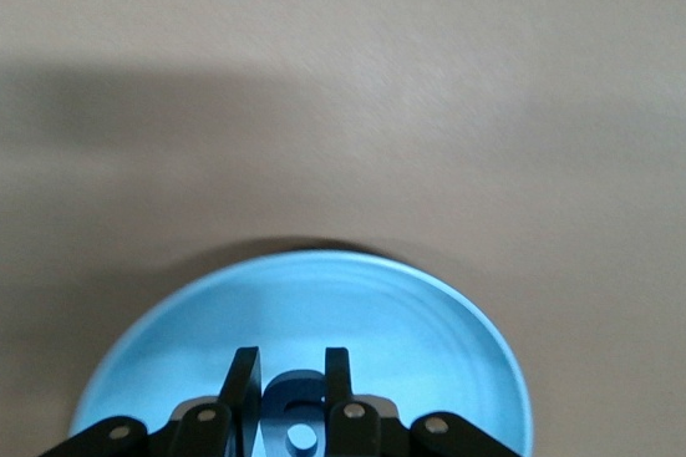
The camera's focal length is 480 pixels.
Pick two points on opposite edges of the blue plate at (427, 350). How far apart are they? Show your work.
Physical span ≈ 15.9 cm
Edges: (122, 337), (514, 359)
Span in the image = √((514 - 122)² + (359 - 337)²) = 393 px
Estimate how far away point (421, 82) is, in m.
0.203
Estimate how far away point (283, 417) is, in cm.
14.2
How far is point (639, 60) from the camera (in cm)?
21.4
